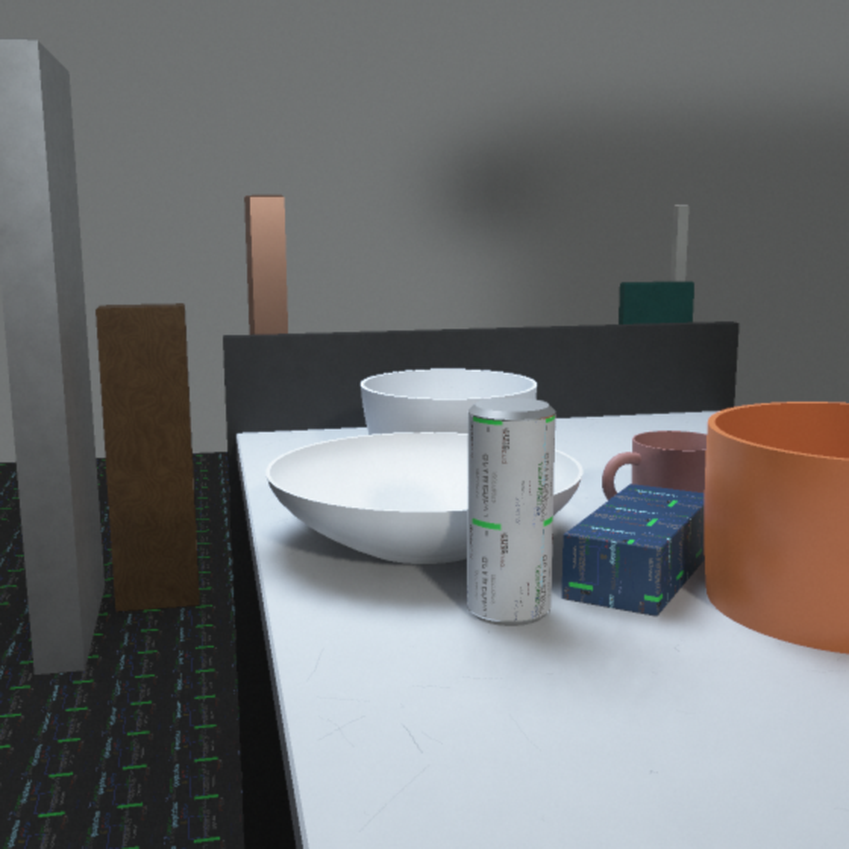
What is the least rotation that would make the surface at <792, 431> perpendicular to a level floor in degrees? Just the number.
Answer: 0
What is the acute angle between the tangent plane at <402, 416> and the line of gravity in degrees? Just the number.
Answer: 8
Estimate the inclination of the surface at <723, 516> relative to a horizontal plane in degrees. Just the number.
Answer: 88
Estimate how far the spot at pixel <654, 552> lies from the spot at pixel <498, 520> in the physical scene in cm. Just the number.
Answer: 10.3
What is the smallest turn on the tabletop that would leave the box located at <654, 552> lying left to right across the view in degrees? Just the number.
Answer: 62
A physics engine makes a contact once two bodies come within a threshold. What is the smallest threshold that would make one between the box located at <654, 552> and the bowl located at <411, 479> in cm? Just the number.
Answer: 2.0
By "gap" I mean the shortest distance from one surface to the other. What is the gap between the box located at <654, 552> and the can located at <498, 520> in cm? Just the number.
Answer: 1.5
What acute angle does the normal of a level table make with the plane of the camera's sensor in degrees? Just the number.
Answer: 12
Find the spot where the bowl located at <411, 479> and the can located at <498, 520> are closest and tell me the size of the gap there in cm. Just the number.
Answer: 0.4
